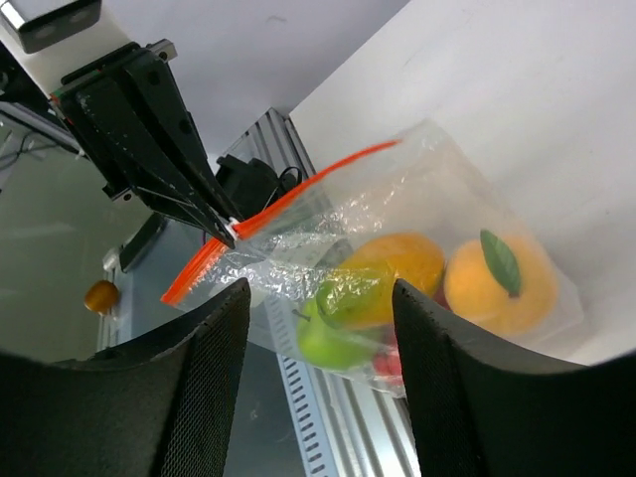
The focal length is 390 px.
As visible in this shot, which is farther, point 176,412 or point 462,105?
point 462,105

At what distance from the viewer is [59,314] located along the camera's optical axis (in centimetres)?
102.9

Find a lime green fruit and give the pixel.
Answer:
(334, 337)

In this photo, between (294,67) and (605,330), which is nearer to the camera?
(605,330)

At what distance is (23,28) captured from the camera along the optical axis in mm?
195

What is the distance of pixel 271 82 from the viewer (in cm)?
70.1

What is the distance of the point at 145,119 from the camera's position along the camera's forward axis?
0.236 m

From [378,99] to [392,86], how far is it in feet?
0.084

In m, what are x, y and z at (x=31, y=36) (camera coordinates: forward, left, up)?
(0.200, 0.151, 0.106)

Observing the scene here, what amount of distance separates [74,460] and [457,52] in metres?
0.553

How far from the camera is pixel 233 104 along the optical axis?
72.9 cm

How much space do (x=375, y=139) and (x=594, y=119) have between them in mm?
250

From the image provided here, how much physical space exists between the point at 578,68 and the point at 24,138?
77.0 cm

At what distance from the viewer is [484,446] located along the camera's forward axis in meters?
0.066

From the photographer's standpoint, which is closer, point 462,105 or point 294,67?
point 462,105

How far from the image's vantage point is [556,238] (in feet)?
1.131

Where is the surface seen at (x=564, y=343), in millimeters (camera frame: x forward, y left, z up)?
(315, -199, -84)

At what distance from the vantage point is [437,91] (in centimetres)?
48.8
